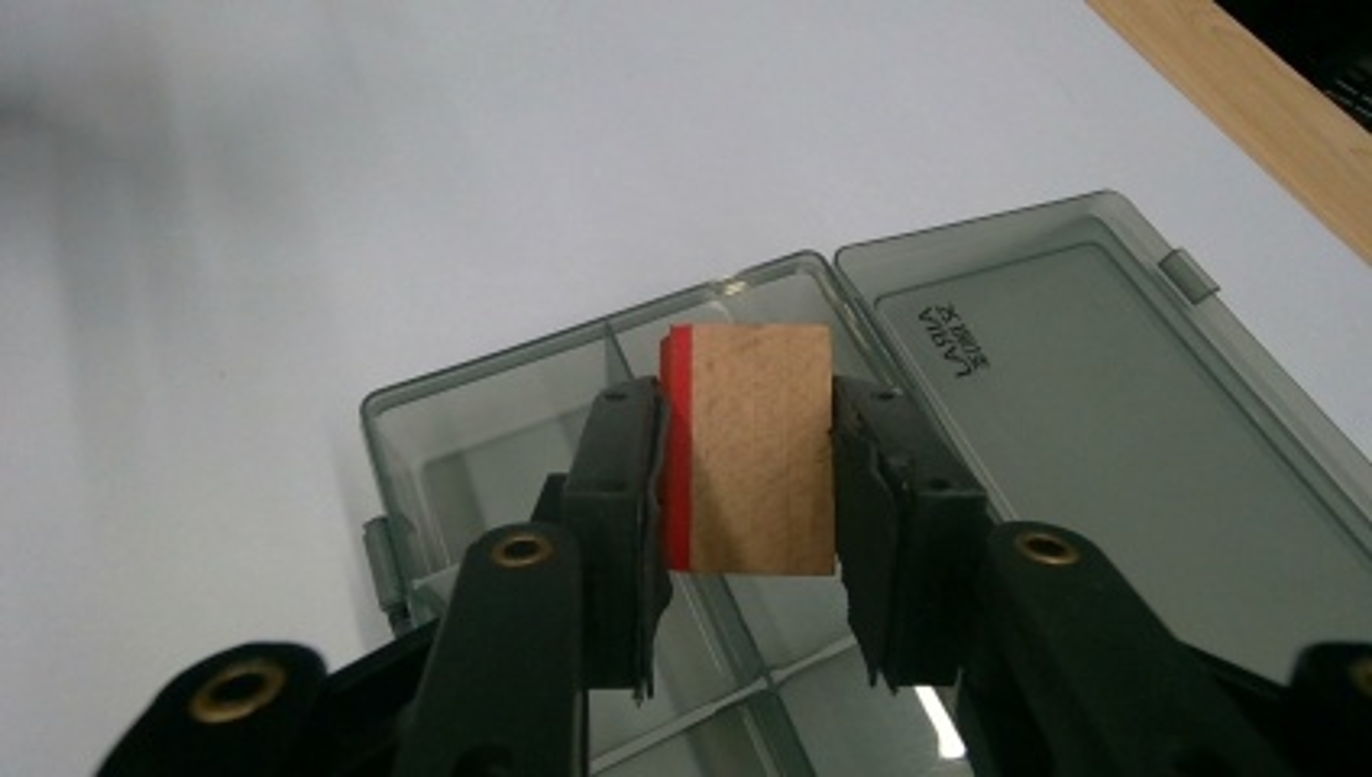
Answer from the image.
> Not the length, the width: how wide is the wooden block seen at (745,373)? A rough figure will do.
19 mm
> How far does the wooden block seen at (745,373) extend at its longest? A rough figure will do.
29 mm
